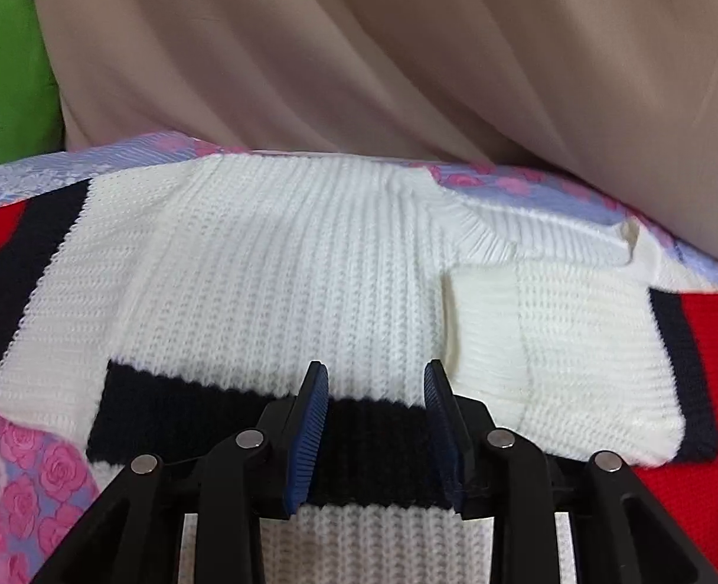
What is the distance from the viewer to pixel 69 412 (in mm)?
125

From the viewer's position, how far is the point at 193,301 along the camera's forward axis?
0.526ft

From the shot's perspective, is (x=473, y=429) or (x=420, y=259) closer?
(x=473, y=429)

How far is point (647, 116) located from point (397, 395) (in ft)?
0.96

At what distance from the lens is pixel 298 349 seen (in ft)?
0.52

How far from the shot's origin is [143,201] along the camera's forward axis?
0.18 metres

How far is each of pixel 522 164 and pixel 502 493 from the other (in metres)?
0.32

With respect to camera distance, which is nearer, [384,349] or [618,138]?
[384,349]

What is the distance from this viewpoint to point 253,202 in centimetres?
19.4

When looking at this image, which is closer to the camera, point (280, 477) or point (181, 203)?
point (280, 477)

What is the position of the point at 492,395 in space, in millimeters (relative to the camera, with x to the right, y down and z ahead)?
(61, 48, 157)

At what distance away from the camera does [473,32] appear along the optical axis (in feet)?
0.68

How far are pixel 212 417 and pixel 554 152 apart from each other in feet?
1.03

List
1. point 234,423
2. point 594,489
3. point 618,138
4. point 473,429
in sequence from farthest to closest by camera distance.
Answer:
1. point 618,138
2. point 234,423
3. point 473,429
4. point 594,489

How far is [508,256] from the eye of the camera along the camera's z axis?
19.9 cm

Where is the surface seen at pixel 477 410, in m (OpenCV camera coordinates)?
(0.032, 0.032, 0.093)

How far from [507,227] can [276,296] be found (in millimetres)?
149

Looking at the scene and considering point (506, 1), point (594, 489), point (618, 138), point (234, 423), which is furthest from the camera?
point (618, 138)

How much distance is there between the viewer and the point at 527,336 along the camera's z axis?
7.02 inches

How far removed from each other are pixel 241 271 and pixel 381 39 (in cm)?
20.6

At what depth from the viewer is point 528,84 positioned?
0.739ft

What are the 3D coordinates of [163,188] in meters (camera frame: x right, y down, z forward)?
(-0.117, -0.061, 0.189)

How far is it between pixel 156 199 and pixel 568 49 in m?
0.29
